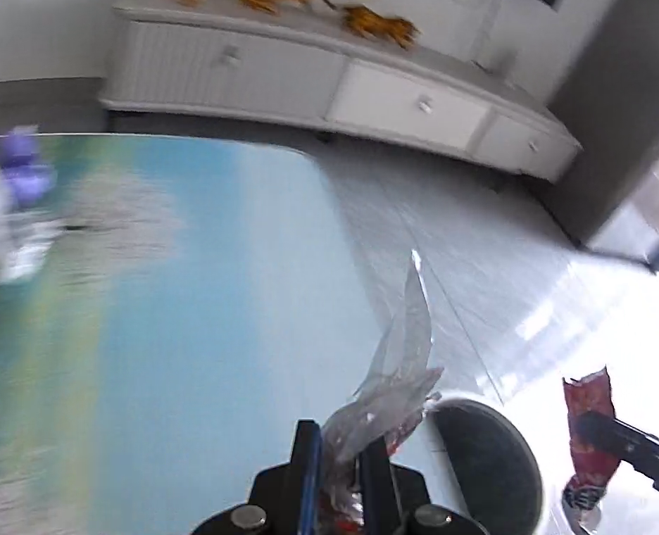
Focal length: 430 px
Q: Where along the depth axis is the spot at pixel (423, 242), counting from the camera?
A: 1250 millimetres
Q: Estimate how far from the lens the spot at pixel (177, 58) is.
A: 968 millimetres
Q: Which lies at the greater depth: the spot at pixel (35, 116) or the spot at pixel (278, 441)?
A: the spot at pixel (35, 116)
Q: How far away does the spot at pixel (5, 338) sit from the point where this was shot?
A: 194 millimetres
